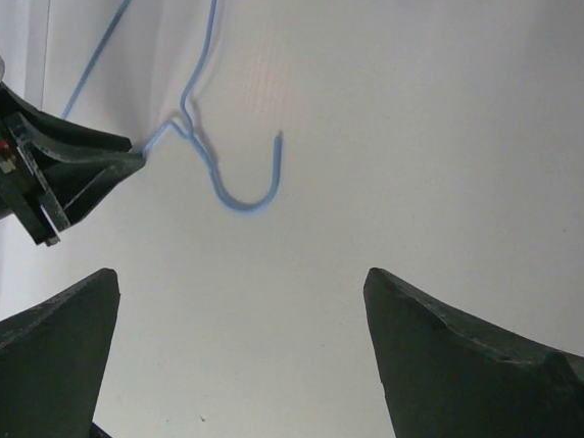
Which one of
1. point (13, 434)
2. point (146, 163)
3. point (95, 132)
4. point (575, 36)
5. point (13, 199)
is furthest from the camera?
point (146, 163)

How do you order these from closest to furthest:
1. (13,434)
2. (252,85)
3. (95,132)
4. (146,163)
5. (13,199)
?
(13,434)
(13,199)
(252,85)
(95,132)
(146,163)

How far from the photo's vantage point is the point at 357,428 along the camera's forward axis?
269 mm

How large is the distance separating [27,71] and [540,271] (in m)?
0.46

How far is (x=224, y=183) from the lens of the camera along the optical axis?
316 mm

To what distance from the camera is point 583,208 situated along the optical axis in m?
0.22

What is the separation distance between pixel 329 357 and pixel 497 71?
0.18m

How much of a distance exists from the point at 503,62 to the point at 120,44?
296 millimetres

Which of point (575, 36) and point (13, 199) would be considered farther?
point (13, 199)

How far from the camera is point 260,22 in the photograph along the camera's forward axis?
11.87 inches

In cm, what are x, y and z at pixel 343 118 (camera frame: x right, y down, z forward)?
(3.0, -6.1, 27.3)

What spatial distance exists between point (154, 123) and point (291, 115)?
0.13m

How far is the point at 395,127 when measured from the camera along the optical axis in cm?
25.9

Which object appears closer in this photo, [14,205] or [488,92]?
[488,92]

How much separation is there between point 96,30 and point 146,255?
8.35 inches

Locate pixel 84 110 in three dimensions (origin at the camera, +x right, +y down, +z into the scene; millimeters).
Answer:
(-193, -101, 392)

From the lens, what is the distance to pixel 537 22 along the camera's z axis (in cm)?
22.6

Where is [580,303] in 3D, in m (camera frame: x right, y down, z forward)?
(0.134, 0.040, 0.218)

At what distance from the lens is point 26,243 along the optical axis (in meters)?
0.44

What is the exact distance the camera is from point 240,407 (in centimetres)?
31.0

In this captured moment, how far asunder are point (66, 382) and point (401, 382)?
0.276 feet

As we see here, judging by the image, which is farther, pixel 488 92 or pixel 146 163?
pixel 146 163

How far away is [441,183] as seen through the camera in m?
0.25
